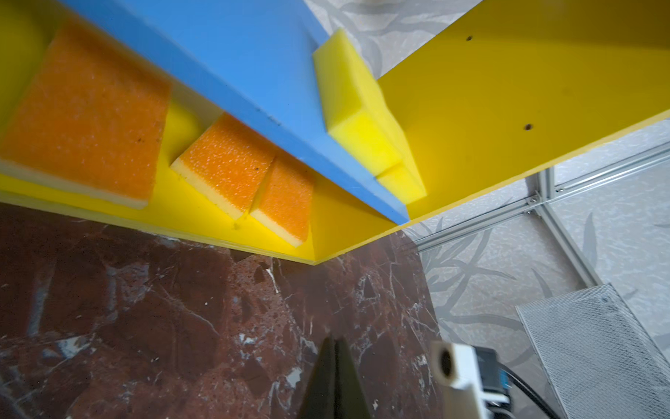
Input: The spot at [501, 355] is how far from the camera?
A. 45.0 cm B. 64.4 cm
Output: B
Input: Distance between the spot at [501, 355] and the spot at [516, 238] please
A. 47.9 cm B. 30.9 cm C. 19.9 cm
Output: B
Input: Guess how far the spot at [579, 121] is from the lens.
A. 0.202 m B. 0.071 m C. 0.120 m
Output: A
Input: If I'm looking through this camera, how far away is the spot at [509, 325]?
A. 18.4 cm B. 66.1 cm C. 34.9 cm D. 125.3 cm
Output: B
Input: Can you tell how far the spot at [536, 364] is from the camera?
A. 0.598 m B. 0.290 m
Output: A
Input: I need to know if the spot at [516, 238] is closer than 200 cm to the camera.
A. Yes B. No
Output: A
